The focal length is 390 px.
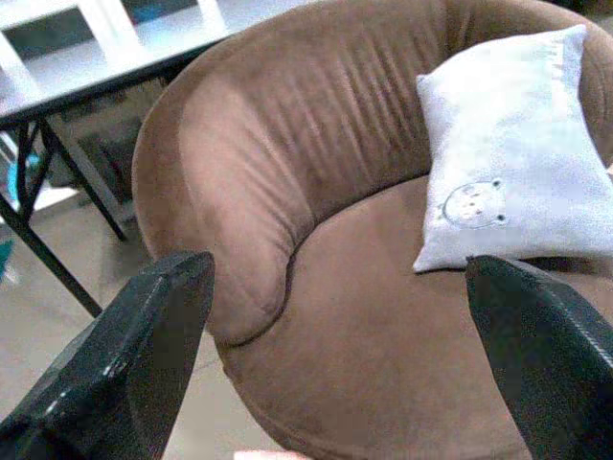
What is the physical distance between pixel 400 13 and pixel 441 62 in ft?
0.402

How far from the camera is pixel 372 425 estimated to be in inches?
18.77

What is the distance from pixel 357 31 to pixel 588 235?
1.744 ft

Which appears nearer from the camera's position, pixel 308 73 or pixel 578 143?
pixel 578 143

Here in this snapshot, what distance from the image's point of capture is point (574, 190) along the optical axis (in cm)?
51.3

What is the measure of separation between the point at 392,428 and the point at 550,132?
17.94 inches

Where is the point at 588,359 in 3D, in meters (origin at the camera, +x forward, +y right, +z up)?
(0.063, 0.045, -0.021)

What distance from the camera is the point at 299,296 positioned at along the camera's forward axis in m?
0.648

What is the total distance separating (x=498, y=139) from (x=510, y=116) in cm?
4.4

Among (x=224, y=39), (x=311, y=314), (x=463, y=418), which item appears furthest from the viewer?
(x=224, y=39)

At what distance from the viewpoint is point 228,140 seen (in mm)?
629

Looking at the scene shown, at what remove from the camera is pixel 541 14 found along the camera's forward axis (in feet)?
2.288

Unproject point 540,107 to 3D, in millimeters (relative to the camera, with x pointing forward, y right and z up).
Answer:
(573, 340, 180)

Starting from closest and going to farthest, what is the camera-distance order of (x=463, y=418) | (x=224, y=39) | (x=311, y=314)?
1. (x=463, y=418)
2. (x=311, y=314)
3. (x=224, y=39)

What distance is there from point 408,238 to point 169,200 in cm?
39.4

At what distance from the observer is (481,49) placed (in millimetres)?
661

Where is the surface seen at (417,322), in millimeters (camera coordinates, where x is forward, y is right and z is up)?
(539, 148, -127)

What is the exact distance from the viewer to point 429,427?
45.8 centimetres

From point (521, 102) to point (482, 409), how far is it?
0.436m

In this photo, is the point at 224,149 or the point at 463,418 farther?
the point at 224,149

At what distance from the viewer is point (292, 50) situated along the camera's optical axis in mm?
722

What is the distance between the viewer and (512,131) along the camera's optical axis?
564 millimetres

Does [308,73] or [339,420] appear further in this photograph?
[308,73]
